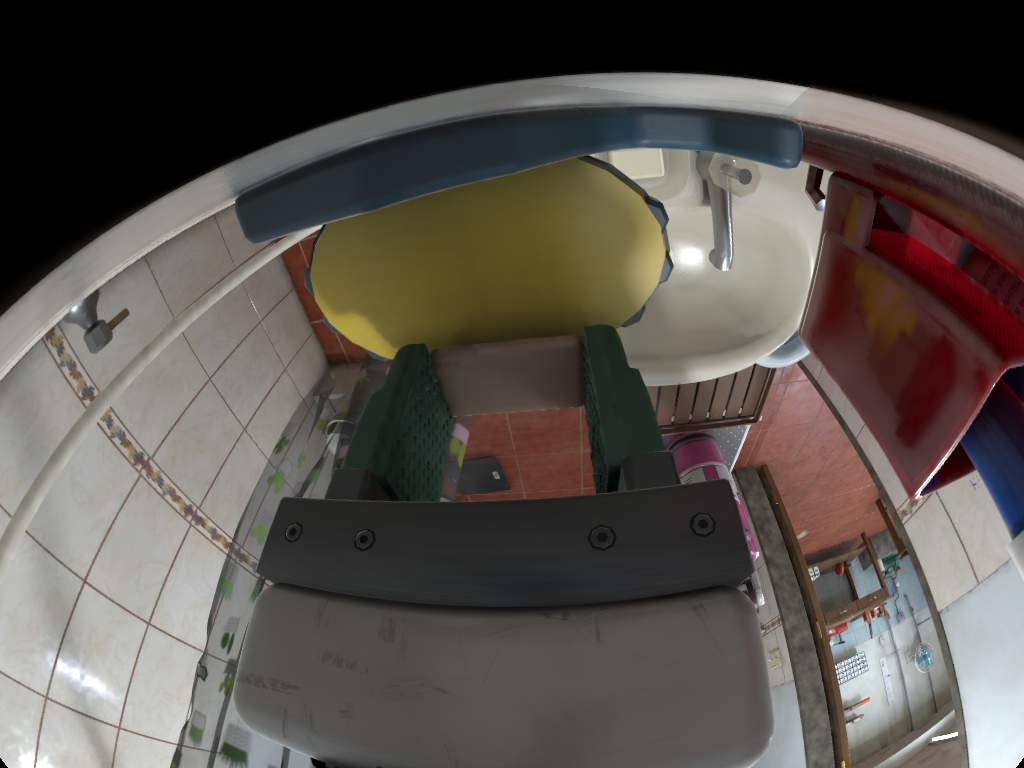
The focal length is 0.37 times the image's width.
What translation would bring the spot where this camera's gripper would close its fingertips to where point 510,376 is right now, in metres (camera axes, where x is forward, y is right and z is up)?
(-0.005, 0.000, 0.000)

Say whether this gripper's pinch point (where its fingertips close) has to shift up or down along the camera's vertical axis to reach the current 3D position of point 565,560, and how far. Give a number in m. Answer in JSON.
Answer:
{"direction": "down", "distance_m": 0.031}

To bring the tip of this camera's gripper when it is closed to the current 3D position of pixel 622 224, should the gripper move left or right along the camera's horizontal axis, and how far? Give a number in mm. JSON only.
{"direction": "right", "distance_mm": 36}

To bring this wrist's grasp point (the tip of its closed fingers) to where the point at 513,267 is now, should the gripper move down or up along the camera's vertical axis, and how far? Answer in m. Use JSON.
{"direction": "up", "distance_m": 0.037}

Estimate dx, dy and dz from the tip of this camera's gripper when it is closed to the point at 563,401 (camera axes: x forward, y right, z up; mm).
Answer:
(2, 18, -8)

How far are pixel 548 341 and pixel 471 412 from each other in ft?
0.133

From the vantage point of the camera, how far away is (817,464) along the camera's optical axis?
1922 millimetres

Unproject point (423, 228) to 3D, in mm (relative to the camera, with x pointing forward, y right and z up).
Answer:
(116, -29, 51)

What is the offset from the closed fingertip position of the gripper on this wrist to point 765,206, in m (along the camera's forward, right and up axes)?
(0.215, 0.298, 0.206)

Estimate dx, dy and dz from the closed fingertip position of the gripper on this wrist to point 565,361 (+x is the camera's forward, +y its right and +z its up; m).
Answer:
(-0.010, 0.017, 0.005)

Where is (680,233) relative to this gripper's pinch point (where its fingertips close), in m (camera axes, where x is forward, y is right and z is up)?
(0.362, 0.247, 0.218)

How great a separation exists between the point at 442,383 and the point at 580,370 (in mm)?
47

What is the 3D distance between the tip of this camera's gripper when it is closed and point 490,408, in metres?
0.014

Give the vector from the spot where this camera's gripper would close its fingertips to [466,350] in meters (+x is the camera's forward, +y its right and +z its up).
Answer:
(-0.011, -0.014, 0.008)

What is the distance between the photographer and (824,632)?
42.44 inches

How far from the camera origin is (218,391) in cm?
86.4

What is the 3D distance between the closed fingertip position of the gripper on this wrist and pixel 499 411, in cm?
1.4

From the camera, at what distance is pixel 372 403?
102 millimetres

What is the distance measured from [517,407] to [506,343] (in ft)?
0.087

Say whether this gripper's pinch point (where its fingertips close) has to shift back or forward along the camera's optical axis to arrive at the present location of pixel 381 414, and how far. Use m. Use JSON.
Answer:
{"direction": "back", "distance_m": 0.034}
